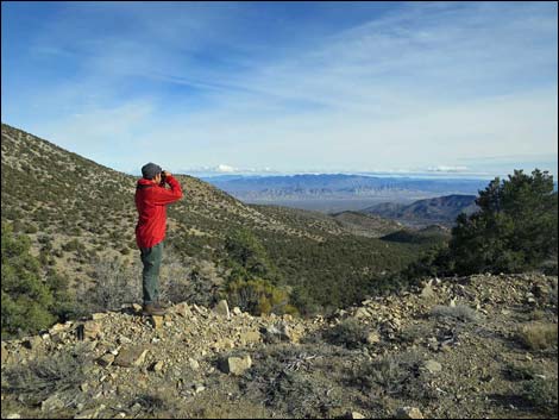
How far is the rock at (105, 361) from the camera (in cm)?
518.0
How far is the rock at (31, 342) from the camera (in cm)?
578.9
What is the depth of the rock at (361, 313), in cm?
739.1
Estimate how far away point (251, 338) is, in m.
6.414
